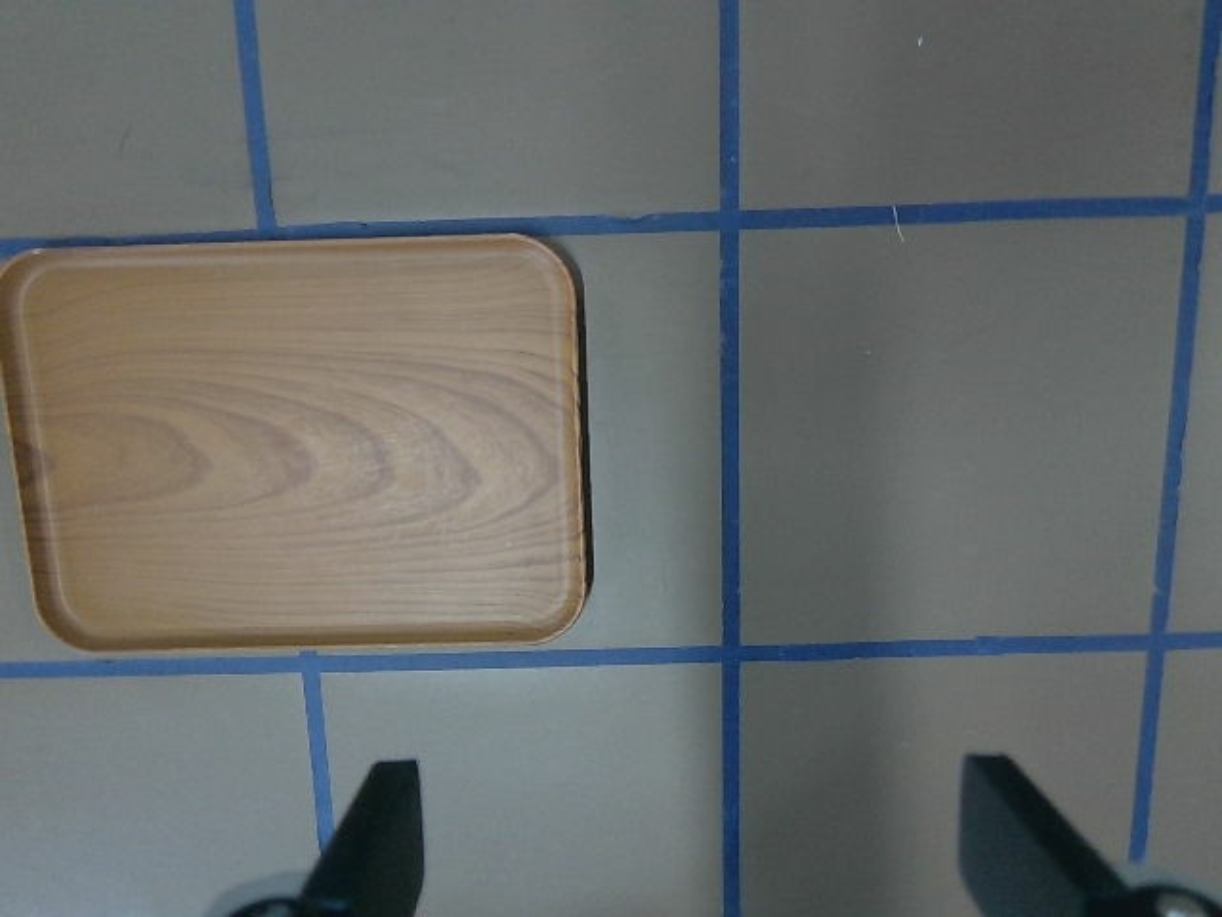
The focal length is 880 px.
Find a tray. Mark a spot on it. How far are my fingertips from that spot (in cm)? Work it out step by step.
Where the fingertips would meet: pixel (684, 778), depth ≈ 16.0 cm
Tray: pixel (287, 444), depth ≈ 48.5 cm
Ahead = object depth - fingertip depth = 48.5 - 16.0 = 32.5 cm
Right of the fingertips ≈ -19.4 cm
Down from the fingertips ≈ -6.5 cm
Straight-line distance = sqrt(ahead^2 + right^2 + down^2) = sqrt(32.5^2 + (-19.4)^2 + (-6.5)^2) = 38.4 cm
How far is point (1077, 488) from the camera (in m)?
0.485
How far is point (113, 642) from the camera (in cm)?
50.8
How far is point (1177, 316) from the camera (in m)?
0.467
